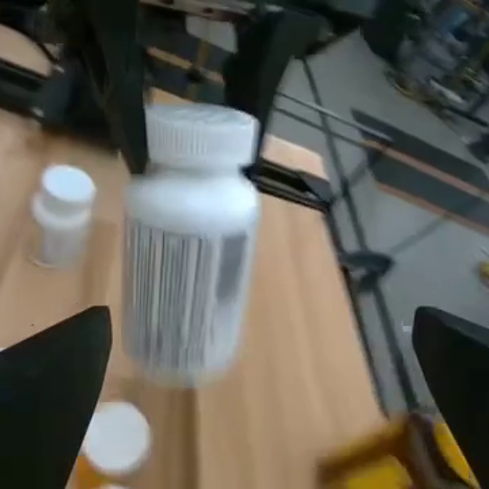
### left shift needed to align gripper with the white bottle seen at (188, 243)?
yep

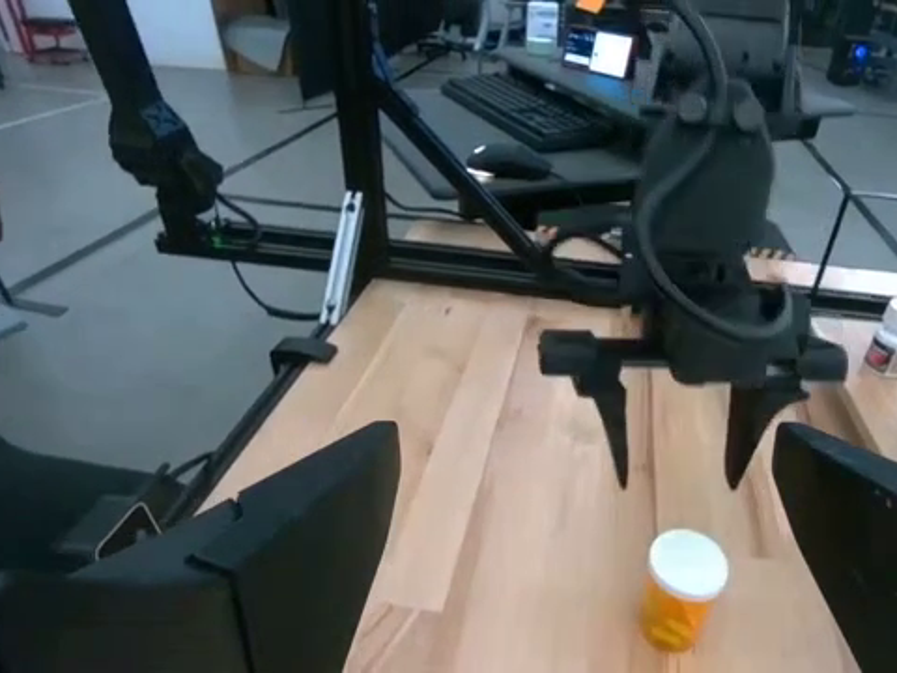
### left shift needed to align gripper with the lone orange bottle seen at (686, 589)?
nope

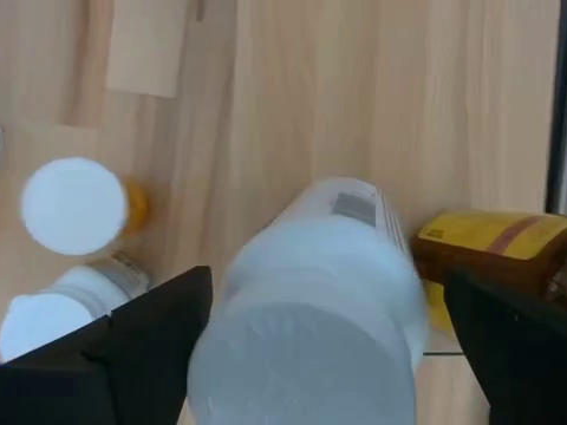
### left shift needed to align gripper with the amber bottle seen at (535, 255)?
nope

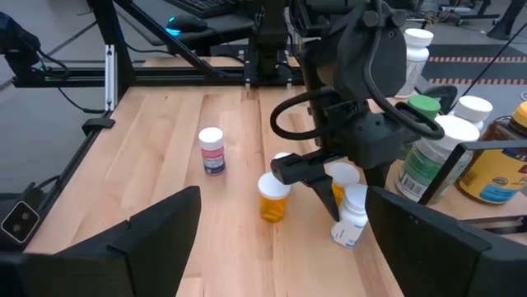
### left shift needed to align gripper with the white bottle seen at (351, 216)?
nope

